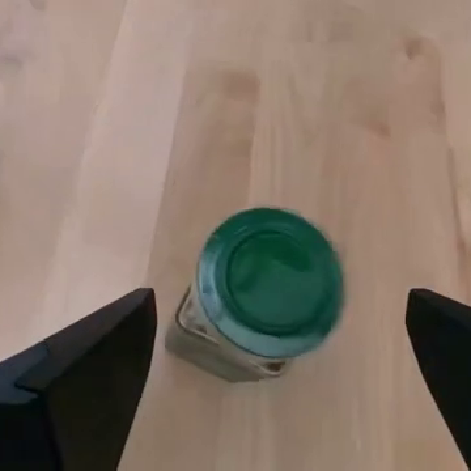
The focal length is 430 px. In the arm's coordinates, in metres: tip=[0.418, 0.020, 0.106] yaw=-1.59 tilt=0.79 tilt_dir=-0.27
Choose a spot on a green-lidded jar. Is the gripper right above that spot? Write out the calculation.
Green-lidded jar: at (257, 315)
Where the gripper would land: (271, 321)
Error right in the picture ~ -0.004 m
Error up in the picture ~ 0.002 m
Picture right, in the arm's axes = (cos(yaw), sin(yaw)) = (cos(-1.59), sin(-1.59)) = (-0.019, -1.000)
Picture up, in the arm's axes = (-sin(yaw), cos(yaw)) = (1.000, -0.019)
Move = error right * picture right + error up * picture up = -0.004 * (-0.019, -1.000) + 0.002 * (1.000, -0.019) = (0.002, 0.004) m
Goal = tip + move = (0.418, 0.020) + (0.002, 0.004) = (0.420, 0.024) m
Distance to move = sqrt(0.002**2 + 0.004**2) = 0.004 m
Lined up (within 0.02 m)? 0.004 < 0.02, so yes
